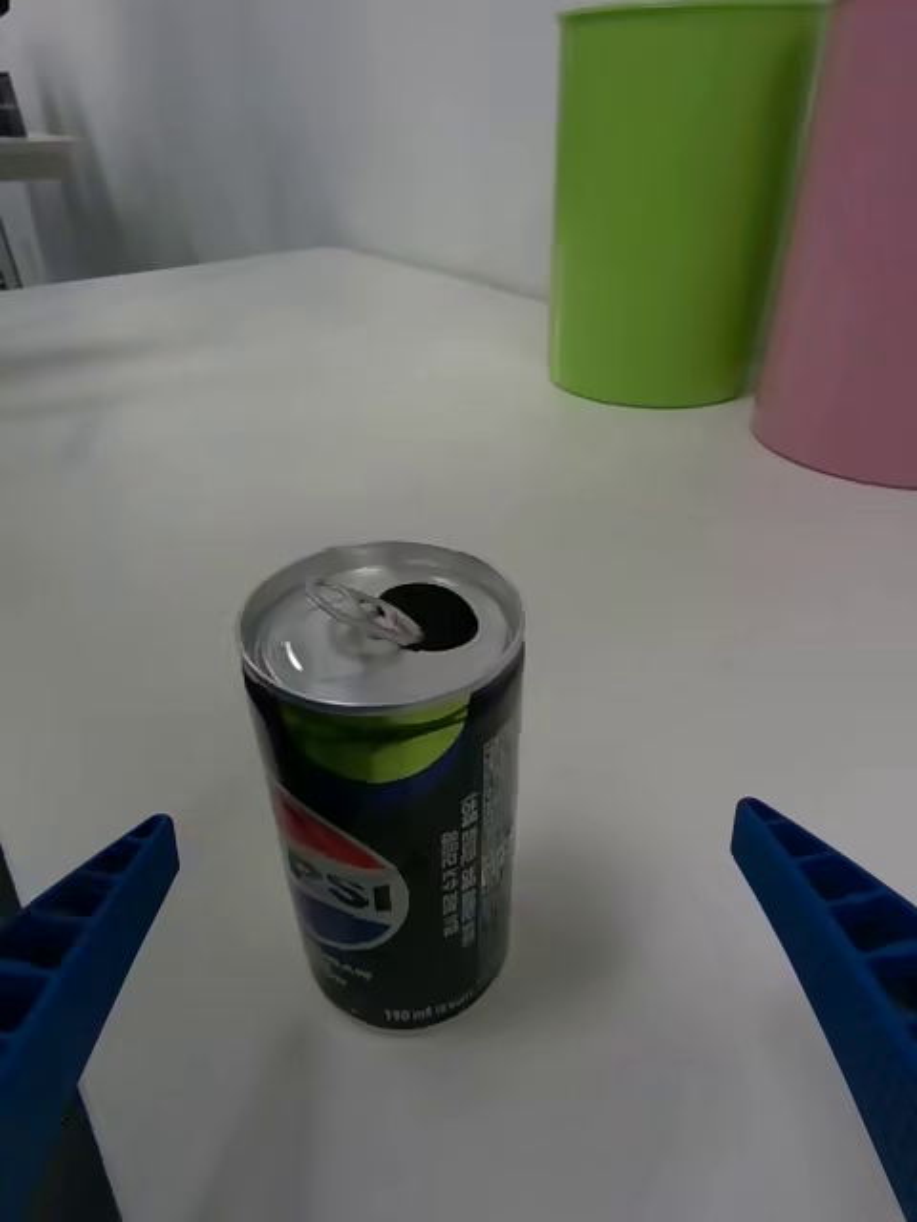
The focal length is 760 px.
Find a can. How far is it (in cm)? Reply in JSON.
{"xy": [384, 802], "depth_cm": 12.6}
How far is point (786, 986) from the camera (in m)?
0.183
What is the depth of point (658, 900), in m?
0.204
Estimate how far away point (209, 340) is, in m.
0.664
